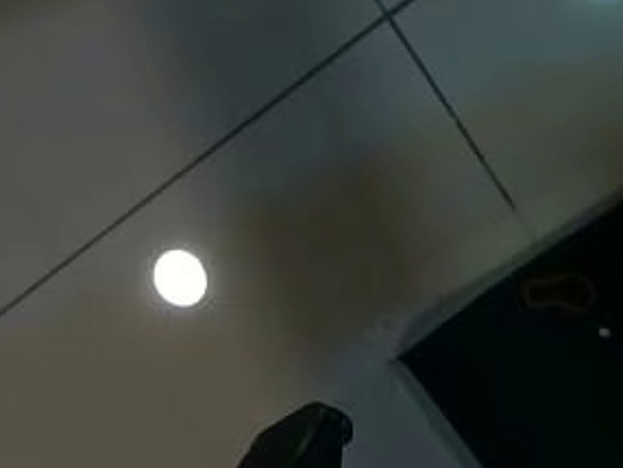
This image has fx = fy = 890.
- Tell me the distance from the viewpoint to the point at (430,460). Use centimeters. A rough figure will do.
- 69 centimeters.
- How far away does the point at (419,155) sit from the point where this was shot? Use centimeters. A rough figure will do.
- 65 centimeters.
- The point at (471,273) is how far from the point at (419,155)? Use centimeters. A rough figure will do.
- 9 centimeters.
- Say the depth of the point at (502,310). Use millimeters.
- 642 millimeters.
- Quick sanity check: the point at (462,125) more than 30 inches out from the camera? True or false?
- False.
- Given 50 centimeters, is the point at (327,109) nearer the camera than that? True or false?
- False.
